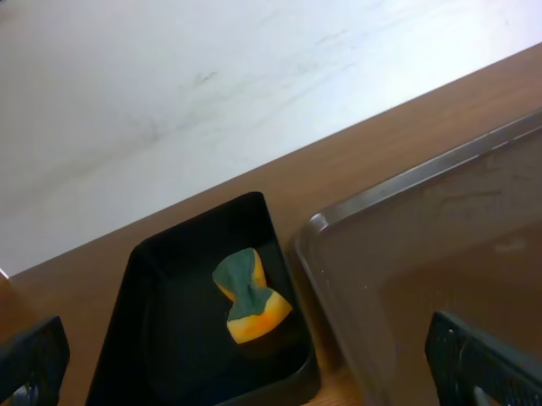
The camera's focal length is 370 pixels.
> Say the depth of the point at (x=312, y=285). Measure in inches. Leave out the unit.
13.5
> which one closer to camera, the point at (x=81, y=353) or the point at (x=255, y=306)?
point at (x=255, y=306)
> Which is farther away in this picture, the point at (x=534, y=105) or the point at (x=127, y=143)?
point at (x=127, y=143)
